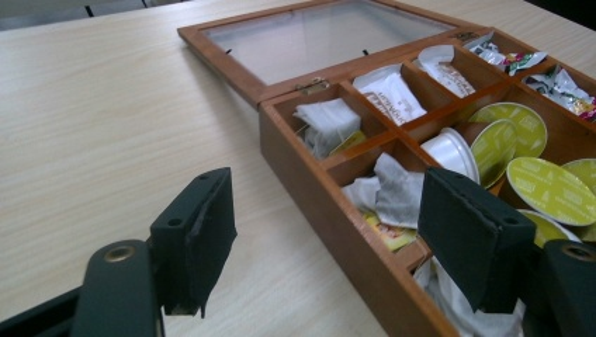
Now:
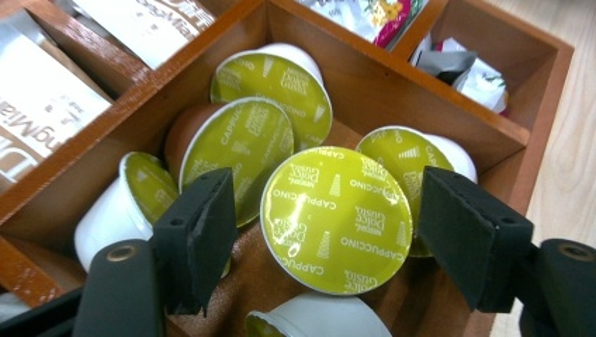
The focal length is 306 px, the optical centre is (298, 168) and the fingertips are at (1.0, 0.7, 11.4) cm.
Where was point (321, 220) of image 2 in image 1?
[543, 186]
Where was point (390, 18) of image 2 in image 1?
[587, 110]
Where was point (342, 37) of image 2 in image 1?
[559, 109]
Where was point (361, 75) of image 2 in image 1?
[566, 133]
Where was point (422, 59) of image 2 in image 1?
out of view
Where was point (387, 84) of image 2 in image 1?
[584, 140]
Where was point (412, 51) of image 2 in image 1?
out of view
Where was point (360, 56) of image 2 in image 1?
[570, 121]
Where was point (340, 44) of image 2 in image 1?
[557, 112]
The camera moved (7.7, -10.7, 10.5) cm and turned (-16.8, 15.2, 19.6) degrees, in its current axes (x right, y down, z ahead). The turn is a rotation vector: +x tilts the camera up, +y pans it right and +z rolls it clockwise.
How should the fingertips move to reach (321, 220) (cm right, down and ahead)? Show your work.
Same point in image 1: (543, 186)
Lens distortion: small
Without the rotation = (543, 186) rotated by (16.8, -15.2, -19.6) degrees = (420, 37)
Parallax in y = 37 - 220 = -183 px
Pixels from centre = 37 - 168 = -131 px
Depth = (focal length * move down - pixels from centre * move ahead) / parallax = (306 * (-10.7) - (-131) * 10.5) / (-183) = (-3274.2 - (-1375.5)) / (-183) = -1898.7 / (-183) = 10.4 cm
Right of the camera = (x - centre x) * depth / focal length = (321 - 298) * 10.4 / 306 = 0.8 cm
Down from the camera = (y - centre y) * depth / focal length = (220 - 168) * 10.4 / 306 = 1.8 cm
Offset = (right, down, depth) - fingertips = (0.8, 1.8, 10.4) - (1.0, 0.7, 11.4) = (-0.2, 1.1, -1.0) cm
Between the fingers? yes
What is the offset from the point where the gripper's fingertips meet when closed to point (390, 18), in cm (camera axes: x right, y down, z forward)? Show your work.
Same point in image 1: (587, 110)
Lens distortion: small
Without the rotation = (587, 110) rotated by (16.8, -15.2, -19.6) degrees = (443, -50)
Parallax in y = -50 - 18 = -68 px
Pixels from centre = -50 - 168 = -218 px
Depth = (focal length * move down - pixels from centre * move ahead) / parallax = (306 * (-10.7) - (-218) * 10.5) / (-68) = (-3274.2 - (-2289)) / (-68) = -985.2 / (-68) = 14.5 cm
Right of the camera = (x - centre x) * depth / focal length = (390 - 298) * 14.5 / 306 = 4.4 cm
Down from the camera = (y - centre y) * depth / focal length = (18 - 168) * 14.5 / 306 = -7.1 cm
Offset = (right, down, depth) - fingertips = (4.4, -7.1, 14.5) - (1.0, 0.7, 11.4) = (3.4, -7.8, 3.1) cm
Between the fingers? no
